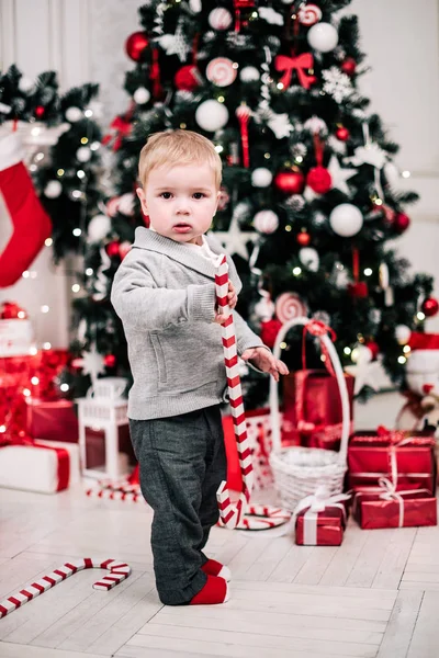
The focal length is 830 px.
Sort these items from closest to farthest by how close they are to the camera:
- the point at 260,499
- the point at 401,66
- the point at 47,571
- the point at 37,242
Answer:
the point at 47,571
the point at 260,499
the point at 37,242
the point at 401,66

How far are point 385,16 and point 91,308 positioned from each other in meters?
2.38

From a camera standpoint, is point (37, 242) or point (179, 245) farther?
point (37, 242)

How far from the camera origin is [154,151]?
1783 mm

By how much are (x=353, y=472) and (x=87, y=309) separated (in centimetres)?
120

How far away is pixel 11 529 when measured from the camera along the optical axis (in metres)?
2.42

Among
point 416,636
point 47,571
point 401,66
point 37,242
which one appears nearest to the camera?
point 416,636

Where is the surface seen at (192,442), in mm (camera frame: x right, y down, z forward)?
(-60, 253, 1838)

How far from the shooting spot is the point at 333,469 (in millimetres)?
2422

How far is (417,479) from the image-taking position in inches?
98.0

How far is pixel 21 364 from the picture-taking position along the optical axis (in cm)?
311

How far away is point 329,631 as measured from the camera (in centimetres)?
167

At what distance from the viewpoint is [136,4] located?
11.9ft

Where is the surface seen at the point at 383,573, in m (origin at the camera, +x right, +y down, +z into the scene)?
(0.40, 0.59, 2.01)

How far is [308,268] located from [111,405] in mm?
853

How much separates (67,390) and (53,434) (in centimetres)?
19

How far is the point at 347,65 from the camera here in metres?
3.06

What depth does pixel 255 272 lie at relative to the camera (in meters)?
2.97

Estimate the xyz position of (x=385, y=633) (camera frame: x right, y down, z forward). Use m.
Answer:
(0.33, 0.61, 1.65)

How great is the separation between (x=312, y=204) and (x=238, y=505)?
1.47 metres

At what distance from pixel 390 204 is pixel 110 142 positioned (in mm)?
1225

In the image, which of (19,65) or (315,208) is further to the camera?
(19,65)
